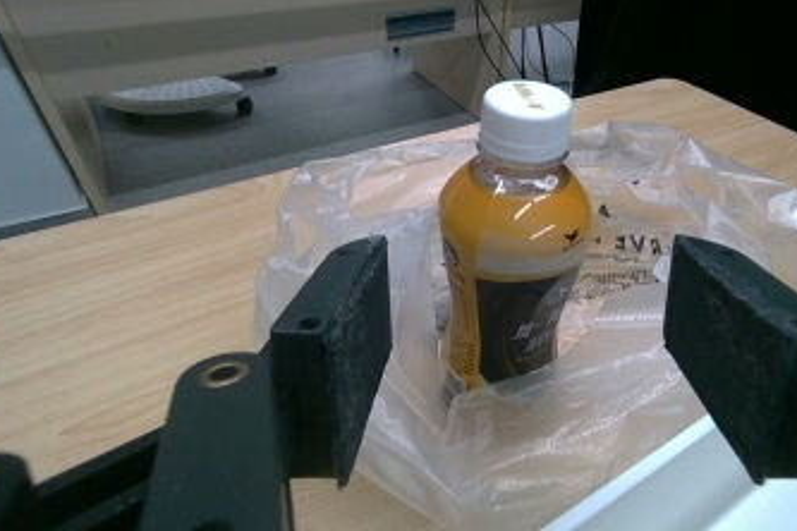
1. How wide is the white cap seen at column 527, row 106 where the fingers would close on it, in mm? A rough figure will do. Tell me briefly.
Maybe 28 mm.
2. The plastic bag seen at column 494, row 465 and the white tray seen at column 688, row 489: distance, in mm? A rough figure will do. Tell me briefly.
Straight line: 85 mm.
